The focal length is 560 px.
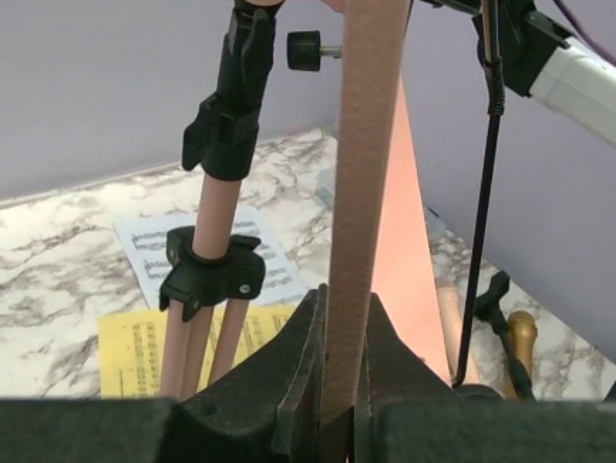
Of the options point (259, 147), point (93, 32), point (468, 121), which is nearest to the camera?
point (93, 32)

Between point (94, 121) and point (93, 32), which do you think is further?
point (94, 121)

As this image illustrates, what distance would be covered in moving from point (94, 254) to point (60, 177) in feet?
0.472

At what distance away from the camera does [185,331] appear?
355 mm

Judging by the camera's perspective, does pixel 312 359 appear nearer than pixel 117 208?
Yes

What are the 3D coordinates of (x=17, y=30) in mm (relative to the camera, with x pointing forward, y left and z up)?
(641, 314, 218)

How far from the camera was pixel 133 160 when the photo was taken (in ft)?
2.852

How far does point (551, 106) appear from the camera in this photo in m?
0.471

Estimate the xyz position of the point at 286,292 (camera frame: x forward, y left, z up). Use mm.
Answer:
(767, 27, -83)

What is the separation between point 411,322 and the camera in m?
0.186

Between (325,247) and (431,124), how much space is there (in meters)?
0.329

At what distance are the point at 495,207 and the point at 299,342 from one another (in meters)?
0.916

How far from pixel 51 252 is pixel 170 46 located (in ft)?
1.023

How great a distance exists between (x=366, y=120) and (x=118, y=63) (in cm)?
75.4

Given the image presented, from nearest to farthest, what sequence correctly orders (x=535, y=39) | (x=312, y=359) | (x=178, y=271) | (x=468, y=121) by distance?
(x=312, y=359) < (x=178, y=271) < (x=535, y=39) < (x=468, y=121)

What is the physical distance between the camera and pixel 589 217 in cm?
84.2

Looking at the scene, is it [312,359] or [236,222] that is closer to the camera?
[312,359]

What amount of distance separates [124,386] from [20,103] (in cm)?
35.9

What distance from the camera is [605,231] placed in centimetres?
83.1

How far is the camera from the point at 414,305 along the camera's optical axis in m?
0.192

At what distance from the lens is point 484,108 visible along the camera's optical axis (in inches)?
36.25

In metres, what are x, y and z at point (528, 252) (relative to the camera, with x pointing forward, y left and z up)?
(0.932, -0.383, -0.037)

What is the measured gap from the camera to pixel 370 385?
0.083 meters
